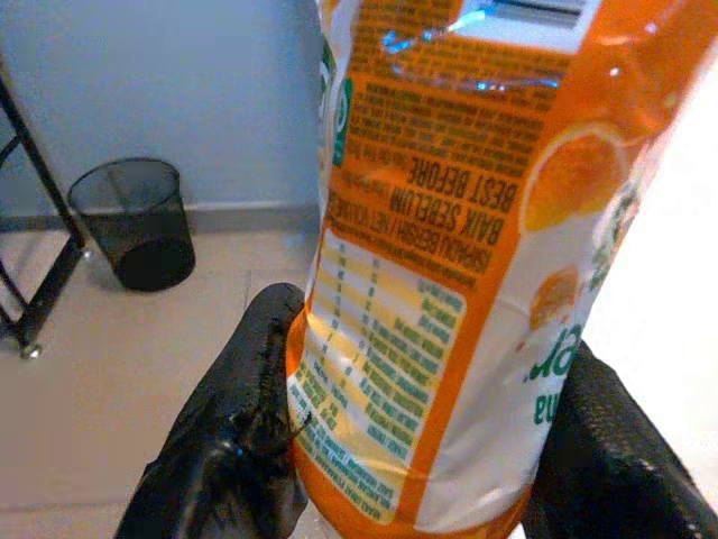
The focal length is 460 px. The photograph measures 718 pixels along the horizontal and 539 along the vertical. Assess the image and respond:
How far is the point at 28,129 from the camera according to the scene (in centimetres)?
110.9

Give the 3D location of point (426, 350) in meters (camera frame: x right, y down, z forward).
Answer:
(0.009, 0.010, 0.056)

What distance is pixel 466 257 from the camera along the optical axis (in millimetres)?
56

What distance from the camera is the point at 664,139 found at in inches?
2.32

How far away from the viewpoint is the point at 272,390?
63 millimetres

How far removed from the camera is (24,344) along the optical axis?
1.034 metres

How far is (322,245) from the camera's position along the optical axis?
0.063m

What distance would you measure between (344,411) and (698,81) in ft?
0.208

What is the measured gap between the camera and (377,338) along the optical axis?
2.30 inches

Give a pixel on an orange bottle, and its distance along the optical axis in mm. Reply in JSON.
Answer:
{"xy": [448, 246], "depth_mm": 56}

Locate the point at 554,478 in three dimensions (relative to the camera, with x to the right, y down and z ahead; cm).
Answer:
(2.7, 2.9, 6.3)

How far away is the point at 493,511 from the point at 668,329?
0.341 meters

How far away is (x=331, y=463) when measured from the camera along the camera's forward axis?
61 mm

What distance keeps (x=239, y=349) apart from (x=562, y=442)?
0.155 ft
